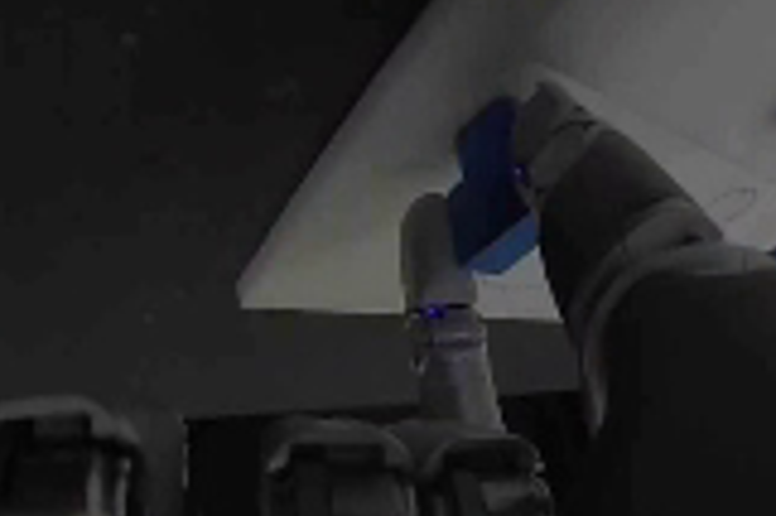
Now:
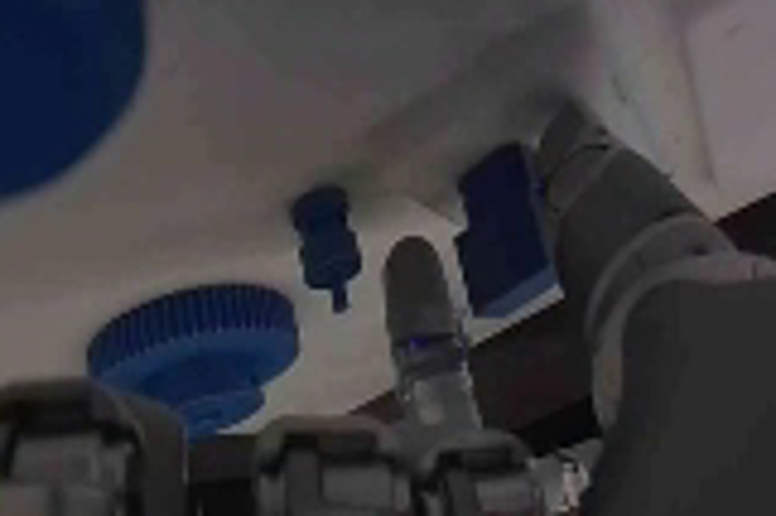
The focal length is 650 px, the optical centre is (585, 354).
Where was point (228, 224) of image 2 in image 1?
out of view
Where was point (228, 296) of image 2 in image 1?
out of view
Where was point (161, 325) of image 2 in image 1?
out of view
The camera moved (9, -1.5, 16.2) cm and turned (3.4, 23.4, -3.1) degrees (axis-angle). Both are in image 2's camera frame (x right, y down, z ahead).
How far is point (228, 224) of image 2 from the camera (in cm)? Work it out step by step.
Same point in image 1: out of view, so can't triangulate
Depth by eye ≈ 13.1 cm
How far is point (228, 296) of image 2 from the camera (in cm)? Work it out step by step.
Same point in image 1: out of view, so can't triangulate
Depth by eye ≈ 15.3 cm
